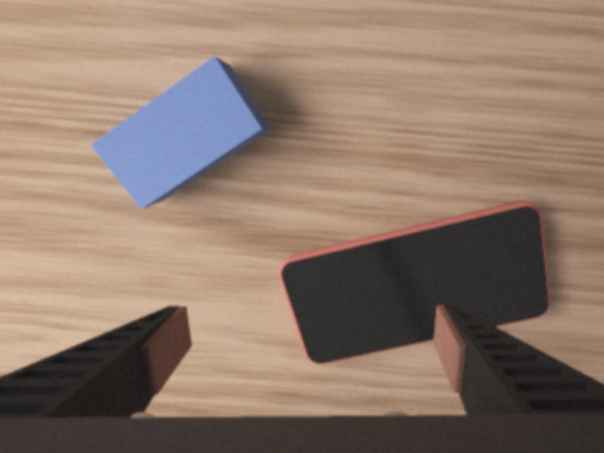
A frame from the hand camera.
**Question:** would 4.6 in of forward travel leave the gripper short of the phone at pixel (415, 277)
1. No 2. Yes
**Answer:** 1

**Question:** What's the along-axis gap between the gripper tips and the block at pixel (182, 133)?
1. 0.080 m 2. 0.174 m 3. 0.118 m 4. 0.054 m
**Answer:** 1

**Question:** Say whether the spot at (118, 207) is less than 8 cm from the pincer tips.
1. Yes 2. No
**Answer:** 2

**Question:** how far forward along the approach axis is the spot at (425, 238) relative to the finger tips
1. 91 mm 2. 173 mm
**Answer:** 1

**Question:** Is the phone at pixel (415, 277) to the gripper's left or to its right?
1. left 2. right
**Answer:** 2

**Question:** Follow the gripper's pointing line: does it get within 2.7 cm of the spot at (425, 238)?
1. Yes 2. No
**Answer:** 2

